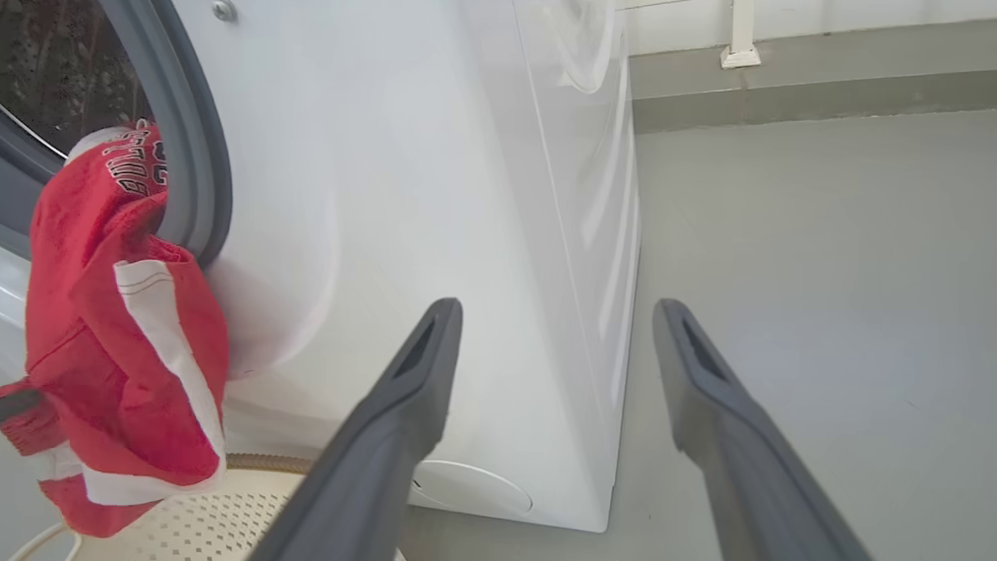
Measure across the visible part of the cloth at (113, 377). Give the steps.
Real size ≈ 20.3 cm
Edge pixels: (46, 186), (157, 501)
Size in the image = √((157 − 46)² + (501 − 186)²) = 334 px
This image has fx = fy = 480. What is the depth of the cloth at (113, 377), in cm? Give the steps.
Depth = focal length × real size ÷ size in the image = 480 × 20.3 ÷ 334 = 29.2 cm
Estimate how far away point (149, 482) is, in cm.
27.1
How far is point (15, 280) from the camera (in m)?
0.340
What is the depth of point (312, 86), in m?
0.167
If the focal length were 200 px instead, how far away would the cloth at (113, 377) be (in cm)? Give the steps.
Depth = focal length × real size ÷ size in the image = 200 × 20.3 ÷ 334 = 12.2 cm
